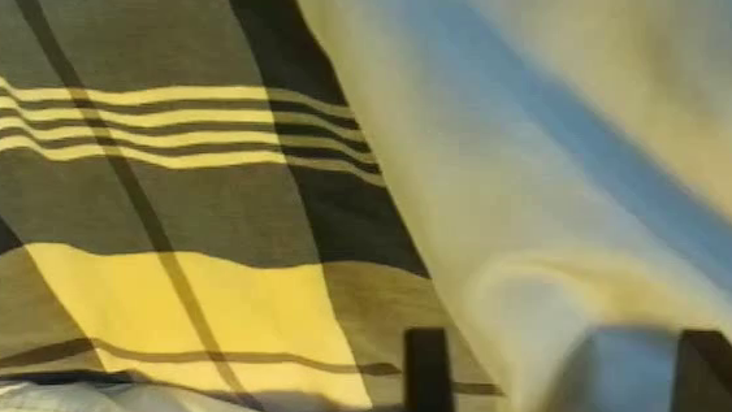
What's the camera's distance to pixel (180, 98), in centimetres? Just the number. 38
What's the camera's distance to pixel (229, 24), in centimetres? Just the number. 35
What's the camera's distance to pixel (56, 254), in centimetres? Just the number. 48
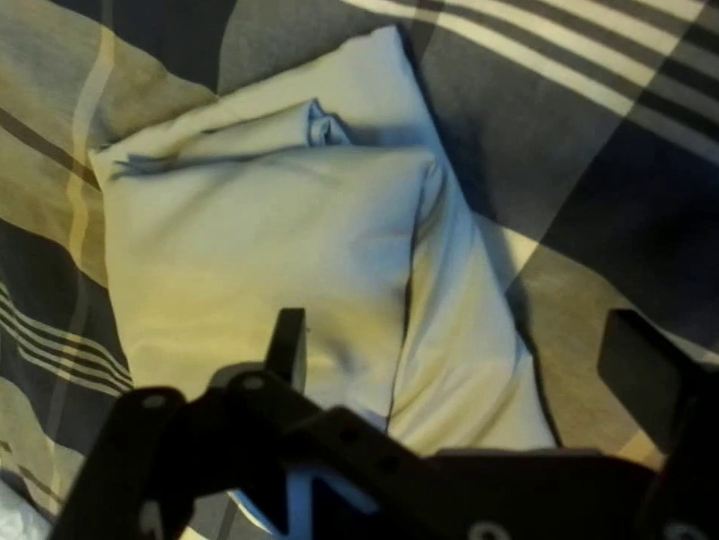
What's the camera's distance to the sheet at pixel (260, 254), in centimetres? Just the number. 21
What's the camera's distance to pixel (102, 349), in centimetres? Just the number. 37
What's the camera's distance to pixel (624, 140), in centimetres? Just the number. 19
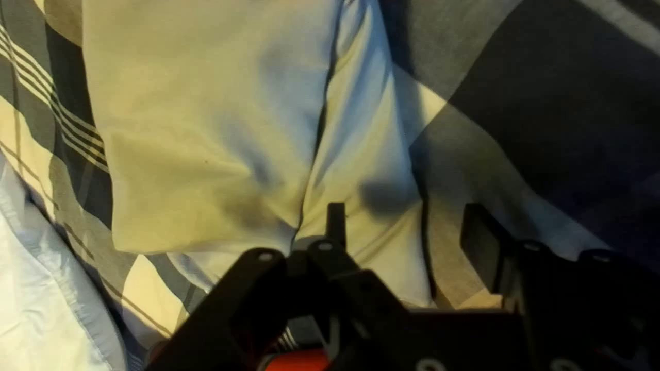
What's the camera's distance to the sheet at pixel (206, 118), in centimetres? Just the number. 18
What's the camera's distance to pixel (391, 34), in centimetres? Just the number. 17
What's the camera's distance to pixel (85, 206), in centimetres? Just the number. 40
